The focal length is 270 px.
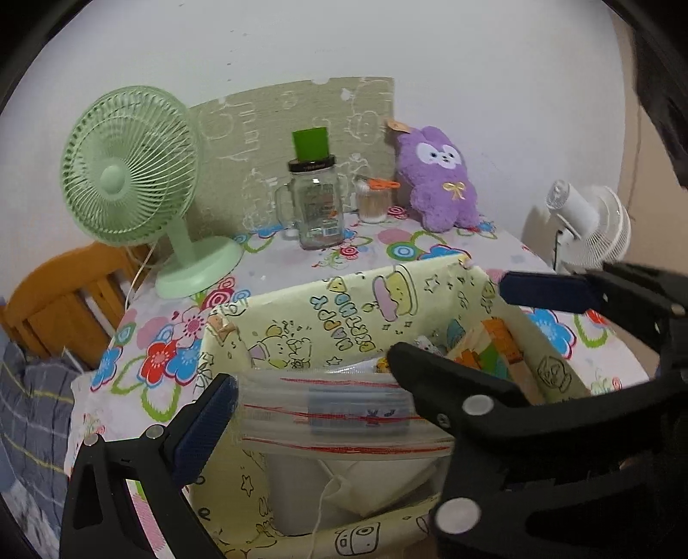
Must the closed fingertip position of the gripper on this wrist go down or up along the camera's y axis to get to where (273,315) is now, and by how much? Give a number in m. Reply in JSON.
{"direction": "up", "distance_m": 0.024}

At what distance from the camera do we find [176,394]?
0.725 ft

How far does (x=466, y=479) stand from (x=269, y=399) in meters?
0.078

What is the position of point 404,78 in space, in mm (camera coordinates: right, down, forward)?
(113, -431, 372)

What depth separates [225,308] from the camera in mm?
163

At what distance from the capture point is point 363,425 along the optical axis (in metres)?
0.093

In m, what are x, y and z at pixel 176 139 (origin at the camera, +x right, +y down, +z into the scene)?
(-0.191, -0.179, 0.209)

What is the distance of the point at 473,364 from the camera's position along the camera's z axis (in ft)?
0.470

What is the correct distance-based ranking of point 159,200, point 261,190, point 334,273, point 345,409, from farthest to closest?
1. point 261,190
2. point 334,273
3. point 159,200
4. point 345,409

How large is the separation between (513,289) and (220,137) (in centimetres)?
50.3

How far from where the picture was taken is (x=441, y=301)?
20.5 centimetres

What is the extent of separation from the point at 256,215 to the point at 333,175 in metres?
0.208

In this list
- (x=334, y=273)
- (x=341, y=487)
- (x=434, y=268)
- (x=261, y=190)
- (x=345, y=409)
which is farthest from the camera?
(x=261, y=190)

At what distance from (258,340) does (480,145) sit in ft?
2.041

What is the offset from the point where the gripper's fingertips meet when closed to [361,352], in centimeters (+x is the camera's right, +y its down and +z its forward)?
(1.2, 0.8, 8.2)

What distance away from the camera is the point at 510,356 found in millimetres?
128

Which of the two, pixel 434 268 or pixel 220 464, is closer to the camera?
pixel 220 464

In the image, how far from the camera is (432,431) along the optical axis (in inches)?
3.60

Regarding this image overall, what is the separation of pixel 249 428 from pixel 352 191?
1.637 ft

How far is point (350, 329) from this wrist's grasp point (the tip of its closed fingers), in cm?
6.8

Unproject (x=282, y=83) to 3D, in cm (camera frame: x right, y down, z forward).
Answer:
(-11.4, -38.5, 34.3)

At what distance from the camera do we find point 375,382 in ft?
0.322

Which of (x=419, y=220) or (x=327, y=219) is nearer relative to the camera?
(x=327, y=219)

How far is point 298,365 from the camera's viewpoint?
206 mm

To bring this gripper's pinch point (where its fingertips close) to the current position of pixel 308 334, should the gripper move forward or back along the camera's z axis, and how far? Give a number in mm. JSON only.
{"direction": "forward", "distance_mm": 58}

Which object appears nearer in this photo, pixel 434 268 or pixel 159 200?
pixel 434 268

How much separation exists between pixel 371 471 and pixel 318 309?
0.364ft
